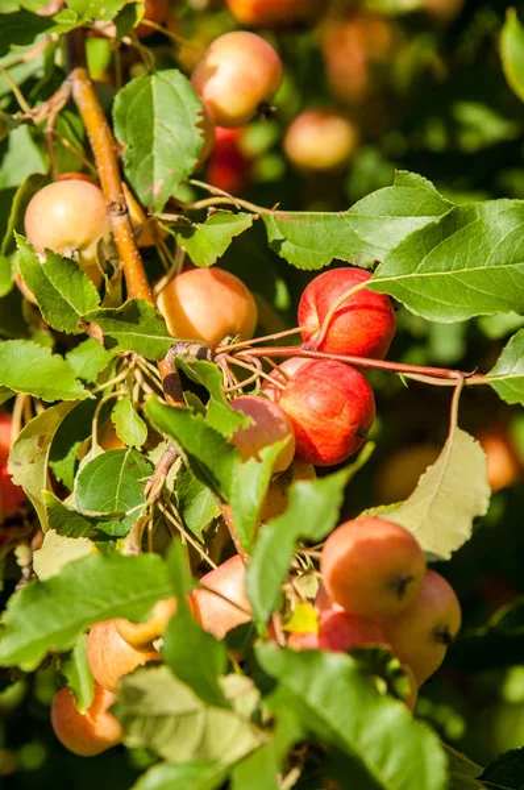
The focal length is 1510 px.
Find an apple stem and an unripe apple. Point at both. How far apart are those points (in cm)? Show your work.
Apple stem: pixel (375, 365), depth ≈ 43.0 cm
Unripe apple: pixel (425, 627), depth ≈ 39.3 cm
Difference across the image ≈ 7.0 cm
Depth difference = 43.0 - 39.3 = 3.7 cm
Distance = √(difference across the image² + depth difference²) = √(7.0² + 3.7²) = 7.9 cm
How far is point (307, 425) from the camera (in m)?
0.436
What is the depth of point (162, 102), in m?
0.508
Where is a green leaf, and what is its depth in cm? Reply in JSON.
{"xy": [356, 225], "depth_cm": 47.7}
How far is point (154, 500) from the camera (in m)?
0.426
